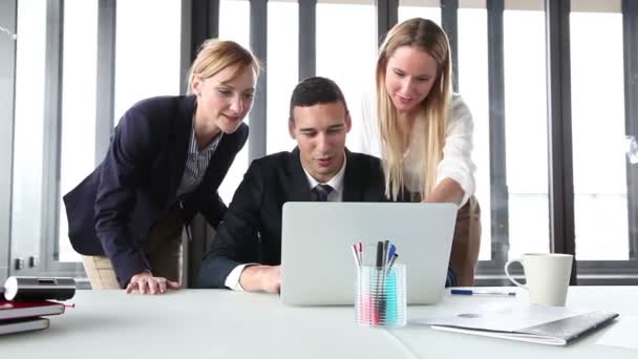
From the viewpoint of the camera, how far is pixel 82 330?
0.81m

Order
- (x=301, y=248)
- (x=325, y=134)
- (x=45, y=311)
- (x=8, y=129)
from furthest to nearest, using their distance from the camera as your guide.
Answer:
(x=8, y=129) > (x=325, y=134) > (x=301, y=248) > (x=45, y=311)

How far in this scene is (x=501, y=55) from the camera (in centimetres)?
286

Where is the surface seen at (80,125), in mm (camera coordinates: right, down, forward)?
(-1071, -242, 2660)

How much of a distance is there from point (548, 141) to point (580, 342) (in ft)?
7.34

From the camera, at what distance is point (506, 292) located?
1262mm

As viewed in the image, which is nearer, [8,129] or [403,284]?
[403,284]

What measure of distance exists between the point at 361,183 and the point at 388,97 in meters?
0.35

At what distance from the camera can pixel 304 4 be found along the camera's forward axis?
2.73 m

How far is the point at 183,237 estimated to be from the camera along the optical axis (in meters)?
2.41

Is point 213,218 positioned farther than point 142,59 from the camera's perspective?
No

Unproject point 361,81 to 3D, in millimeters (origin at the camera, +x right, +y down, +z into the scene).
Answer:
(195, -450, 2723)

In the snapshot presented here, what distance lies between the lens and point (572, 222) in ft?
9.16

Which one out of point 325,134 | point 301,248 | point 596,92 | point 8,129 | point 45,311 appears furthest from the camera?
point 596,92

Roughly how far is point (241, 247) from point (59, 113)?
1473 mm

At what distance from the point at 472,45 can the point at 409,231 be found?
2.05m

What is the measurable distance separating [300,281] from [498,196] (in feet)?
6.54

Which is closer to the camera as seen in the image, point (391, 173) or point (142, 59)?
point (391, 173)

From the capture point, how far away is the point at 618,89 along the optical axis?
2.94 metres

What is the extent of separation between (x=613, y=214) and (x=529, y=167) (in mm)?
503

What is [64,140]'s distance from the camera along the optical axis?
2645 mm

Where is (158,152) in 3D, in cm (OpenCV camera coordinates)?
(-49, -8, 182)

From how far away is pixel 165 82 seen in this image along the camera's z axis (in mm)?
2658
